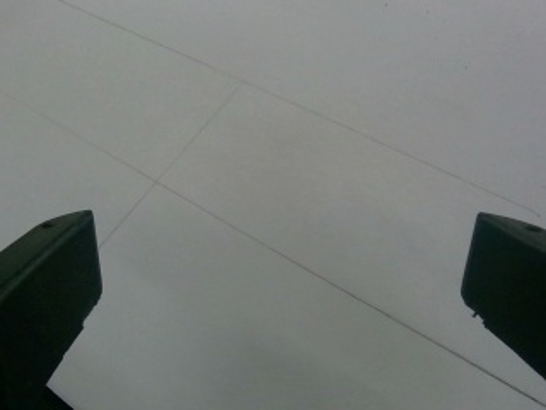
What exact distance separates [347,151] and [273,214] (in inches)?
2.43

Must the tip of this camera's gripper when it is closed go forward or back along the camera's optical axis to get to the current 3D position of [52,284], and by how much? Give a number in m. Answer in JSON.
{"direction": "back", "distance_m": 0.045}

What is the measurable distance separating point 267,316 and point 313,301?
0.02 meters

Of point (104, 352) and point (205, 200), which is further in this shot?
point (205, 200)

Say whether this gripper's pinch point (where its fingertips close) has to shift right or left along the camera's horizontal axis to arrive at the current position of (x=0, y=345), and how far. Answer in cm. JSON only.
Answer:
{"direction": "left", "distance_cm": 4.2}

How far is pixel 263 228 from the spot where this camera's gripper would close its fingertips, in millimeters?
88

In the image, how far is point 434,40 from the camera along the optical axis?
276mm

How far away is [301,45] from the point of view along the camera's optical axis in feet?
0.88

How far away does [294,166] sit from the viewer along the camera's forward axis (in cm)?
22.0

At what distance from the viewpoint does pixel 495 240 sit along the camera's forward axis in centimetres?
8.6

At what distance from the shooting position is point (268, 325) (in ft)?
0.58

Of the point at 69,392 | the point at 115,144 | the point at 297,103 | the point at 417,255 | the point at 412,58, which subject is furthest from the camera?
the point at 412,58

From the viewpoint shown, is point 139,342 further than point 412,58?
No

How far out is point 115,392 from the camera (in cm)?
16.1

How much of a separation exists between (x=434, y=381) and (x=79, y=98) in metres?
0.26

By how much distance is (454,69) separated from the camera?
0.26 metres

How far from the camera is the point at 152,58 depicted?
0.26 m

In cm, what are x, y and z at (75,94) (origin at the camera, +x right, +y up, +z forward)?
(-13.3, 7.4, 23.9)

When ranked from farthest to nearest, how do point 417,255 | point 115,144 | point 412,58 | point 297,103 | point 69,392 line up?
point 412,58 → point 297,103 → point 115,144 → point 417,255 → point 69,392

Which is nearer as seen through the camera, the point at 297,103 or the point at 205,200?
the point at 205,200

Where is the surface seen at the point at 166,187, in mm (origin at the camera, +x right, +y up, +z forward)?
(-62, 10, 210)

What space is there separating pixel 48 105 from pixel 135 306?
0.15 m

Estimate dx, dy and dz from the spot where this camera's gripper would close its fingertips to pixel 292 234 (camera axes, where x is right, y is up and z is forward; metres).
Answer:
(0.010, -0.010, 0.087)

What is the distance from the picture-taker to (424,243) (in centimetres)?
20.1

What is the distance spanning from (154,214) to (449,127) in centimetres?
18.6

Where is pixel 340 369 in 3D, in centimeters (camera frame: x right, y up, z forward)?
(3.0, -7.5, 17.1)

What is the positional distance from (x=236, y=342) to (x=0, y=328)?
0.13 metres
